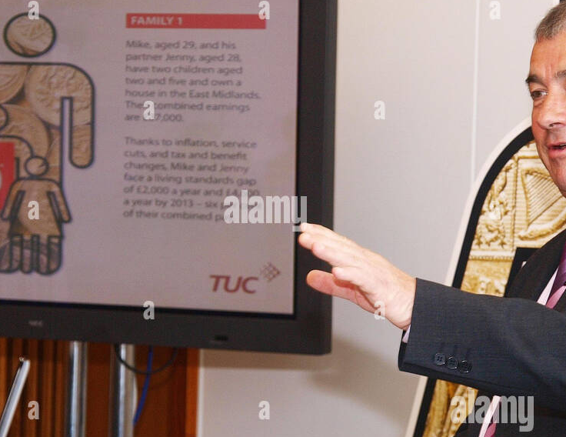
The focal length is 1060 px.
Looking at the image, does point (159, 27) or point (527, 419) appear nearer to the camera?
point (527, 419)

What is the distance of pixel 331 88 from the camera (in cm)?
281

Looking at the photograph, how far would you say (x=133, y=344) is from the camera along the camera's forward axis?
295cm

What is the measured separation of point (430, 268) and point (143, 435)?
1.18m

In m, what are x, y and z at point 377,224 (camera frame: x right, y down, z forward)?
(0.27, 0.02, 3.11)

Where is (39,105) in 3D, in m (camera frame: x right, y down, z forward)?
(-0.68, -0.32, 2.99)

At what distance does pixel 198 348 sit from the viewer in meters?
2.94

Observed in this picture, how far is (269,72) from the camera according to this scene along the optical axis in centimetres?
286

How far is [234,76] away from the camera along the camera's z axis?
2.89 metres

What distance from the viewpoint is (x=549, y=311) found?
5.22 feet

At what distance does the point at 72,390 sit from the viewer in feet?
10.5

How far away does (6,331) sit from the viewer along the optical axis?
9.71ft

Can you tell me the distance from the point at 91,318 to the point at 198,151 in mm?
544

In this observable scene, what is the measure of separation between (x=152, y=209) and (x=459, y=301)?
4.79 feet

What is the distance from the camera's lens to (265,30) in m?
2.86

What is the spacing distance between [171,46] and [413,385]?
3.81 ft

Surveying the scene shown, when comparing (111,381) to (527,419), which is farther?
(111,381)

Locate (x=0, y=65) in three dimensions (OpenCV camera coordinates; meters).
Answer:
(-0.80, -0.43, 3.01)

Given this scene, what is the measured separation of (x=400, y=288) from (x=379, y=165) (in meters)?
1.58

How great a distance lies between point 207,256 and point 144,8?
704 millimetres

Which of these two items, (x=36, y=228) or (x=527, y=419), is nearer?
(x=527, y=419)
